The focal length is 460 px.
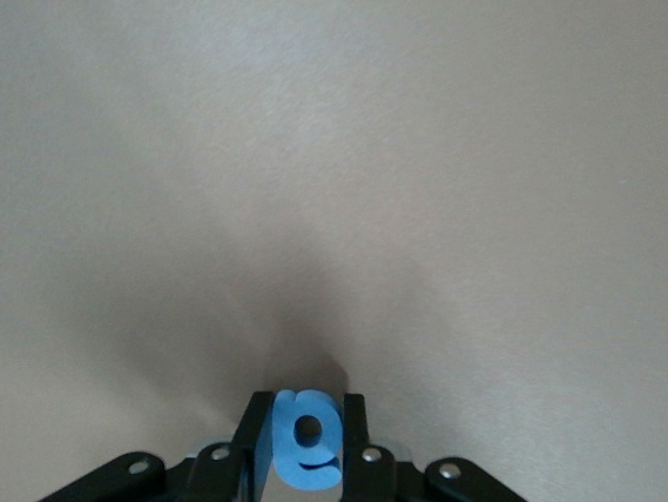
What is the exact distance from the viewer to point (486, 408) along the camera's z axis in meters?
0.17

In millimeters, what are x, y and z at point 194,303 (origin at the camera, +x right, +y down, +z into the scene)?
(-48, 18, 156)

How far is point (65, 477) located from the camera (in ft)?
0.52

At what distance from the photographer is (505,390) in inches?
6.58

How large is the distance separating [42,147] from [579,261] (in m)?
0.19

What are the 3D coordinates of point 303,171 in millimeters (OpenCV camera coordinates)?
(-10, -27, 155)

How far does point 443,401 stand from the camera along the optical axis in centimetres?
16.6

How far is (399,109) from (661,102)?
0.10 meters

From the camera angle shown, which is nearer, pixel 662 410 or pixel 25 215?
pixel 25 215

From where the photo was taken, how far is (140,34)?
147 millimetres

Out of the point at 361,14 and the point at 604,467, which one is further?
the point at 604,467

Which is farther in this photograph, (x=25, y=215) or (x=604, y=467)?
(x=604, y=467)

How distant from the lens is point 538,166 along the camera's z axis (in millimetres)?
160

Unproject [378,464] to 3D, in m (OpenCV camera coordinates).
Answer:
(0.011, 0.054, 0.113)

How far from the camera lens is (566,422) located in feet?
0.56

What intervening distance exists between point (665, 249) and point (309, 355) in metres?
0.14

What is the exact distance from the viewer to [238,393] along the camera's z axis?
0.524ft

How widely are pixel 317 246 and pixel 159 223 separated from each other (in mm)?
54

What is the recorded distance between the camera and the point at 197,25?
0.15 metres

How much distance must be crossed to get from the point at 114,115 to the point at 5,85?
1.35 inches

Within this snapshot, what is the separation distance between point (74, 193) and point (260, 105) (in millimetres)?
68
